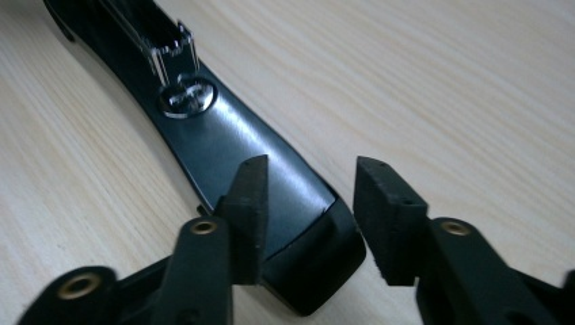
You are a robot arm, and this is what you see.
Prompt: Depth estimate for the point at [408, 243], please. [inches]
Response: About 2.9 inches

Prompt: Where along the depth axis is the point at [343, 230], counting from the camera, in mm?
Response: About 121 millimeters

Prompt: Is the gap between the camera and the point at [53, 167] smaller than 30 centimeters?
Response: Yes

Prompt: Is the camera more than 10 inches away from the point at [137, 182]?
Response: No

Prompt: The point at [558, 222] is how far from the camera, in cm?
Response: About 14.9 centimeters

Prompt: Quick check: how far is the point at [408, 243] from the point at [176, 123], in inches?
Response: About 4.3 inches

